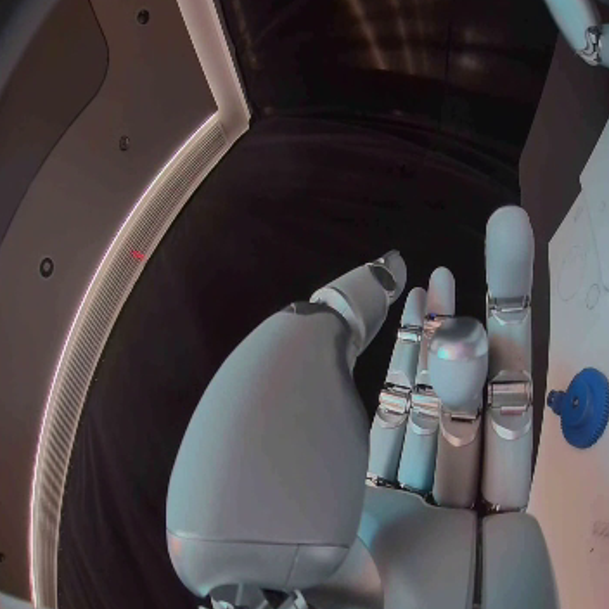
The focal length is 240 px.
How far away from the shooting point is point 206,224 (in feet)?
3.917

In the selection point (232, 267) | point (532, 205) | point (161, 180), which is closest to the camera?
point (532, 205)

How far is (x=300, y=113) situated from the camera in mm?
1359

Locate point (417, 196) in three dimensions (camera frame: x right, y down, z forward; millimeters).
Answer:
(398, -331, 766)

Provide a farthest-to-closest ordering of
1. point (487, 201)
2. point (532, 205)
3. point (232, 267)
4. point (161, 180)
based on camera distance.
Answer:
point (161, 180)
point (232, 267)
point (487, 201)
point (532, 205)

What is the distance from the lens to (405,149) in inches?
35.31

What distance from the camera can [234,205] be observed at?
1.168 meters

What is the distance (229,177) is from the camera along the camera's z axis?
134.8cm

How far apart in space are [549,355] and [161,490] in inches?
42.31

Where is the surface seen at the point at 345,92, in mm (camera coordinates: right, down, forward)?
(173, -928, 1092)

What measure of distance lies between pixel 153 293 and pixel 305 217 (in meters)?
0.842

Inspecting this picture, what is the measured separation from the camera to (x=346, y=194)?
2.927 ft

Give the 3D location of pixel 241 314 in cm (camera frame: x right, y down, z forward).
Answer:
(-22.5, 2.3, 82.9)

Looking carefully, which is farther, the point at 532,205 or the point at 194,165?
the point at 194,165

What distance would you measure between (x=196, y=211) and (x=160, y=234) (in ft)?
0.998

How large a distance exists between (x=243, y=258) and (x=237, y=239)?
0.372 feet

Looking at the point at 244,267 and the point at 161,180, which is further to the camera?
the point at 161,180

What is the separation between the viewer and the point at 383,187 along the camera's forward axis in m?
0.841

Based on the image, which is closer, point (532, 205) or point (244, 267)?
point (532, 205)

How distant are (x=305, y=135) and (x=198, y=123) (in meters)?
0.929

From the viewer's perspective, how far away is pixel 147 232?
1.329 metres

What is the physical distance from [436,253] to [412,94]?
0.713m

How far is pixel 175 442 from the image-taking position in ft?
2.345
